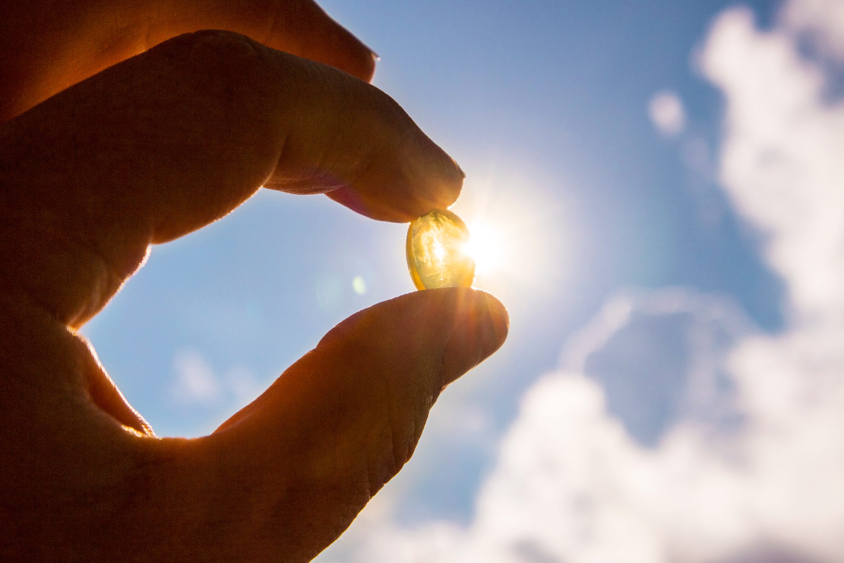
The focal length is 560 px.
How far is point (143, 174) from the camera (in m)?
0.046
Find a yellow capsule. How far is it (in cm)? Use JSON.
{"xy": [439, 252], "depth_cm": 8.8}
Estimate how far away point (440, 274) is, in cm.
9.0
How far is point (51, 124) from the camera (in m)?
0.045
